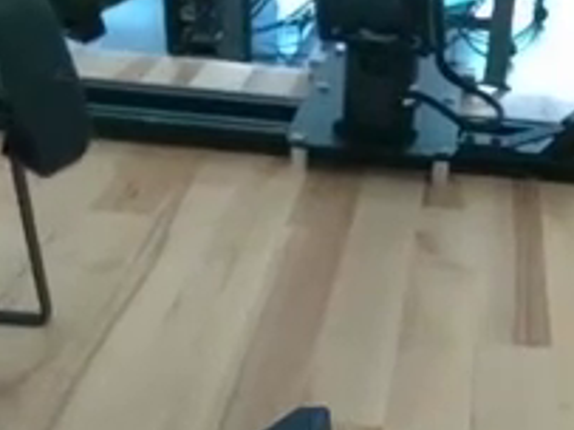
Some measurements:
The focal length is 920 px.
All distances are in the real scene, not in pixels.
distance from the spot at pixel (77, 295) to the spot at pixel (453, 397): 22.9 centimetres
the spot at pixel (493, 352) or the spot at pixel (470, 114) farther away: The spot at pixel (470, 114)
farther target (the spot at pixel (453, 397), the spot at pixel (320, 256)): The spot at pixel (320, 256)
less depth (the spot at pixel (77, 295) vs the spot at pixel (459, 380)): The spot at pixel (459, 380)
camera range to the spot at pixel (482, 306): 54.1 centimetres
